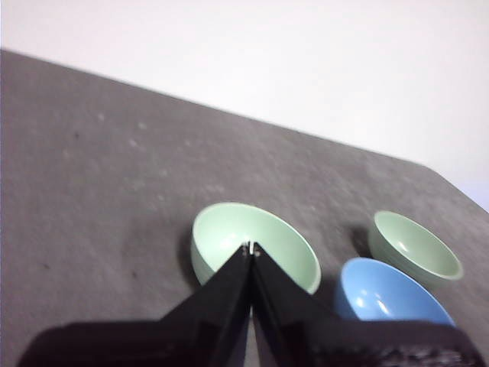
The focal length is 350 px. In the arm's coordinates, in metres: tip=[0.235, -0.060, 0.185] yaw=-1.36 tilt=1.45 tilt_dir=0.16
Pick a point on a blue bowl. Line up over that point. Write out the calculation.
Blue bowl: at (391, 298)
Going straight down, the gripper lands: below the picture
Gap right in the picture ≈ 0.244 m
Gap up in the picture ≈ 0.198 m
Picture right, in the arm's axes = (cos(yaw), sin(yaw)) = (cos(-1.36), sin(-1.36)) = (0.209, -0.978)
Picture up, in the arm's axes = (-sin(yaw), cos(yaw)) = (0.978, 0.209)
Move = gap right × picture right + gap up × picture up = 0.244 × (0.209, -0.978) + 0.198 × (0.978, 0.209) = (0.245, -0.197) m
Goal = tip + move = (0.235, -0.060) + (0.245, -0.197) = (0.480, -0.257) m
Length of the move = √(0.245² + (-0.197)²) = 0.314 m
Lined up before the move (within 0.02 m)? 0.314 ≥ 0.02, so no
